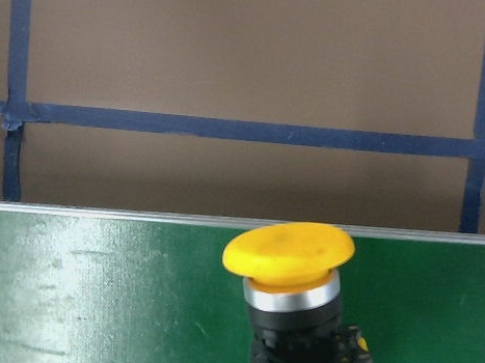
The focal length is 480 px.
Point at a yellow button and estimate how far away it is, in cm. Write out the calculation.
Position in the image: (293, 254)
Endpoints: (223, 255), (351, 255)
Span in the image = 351 − 223 = 128 px
Physical span ≈ 4.0 cm
Distance from the camera = focal length × physical span / span in the image = 480 × 4.0 / 128 = 15.0 cm
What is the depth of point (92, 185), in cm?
25.6
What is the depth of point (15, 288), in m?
0.192
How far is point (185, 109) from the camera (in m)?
0.252
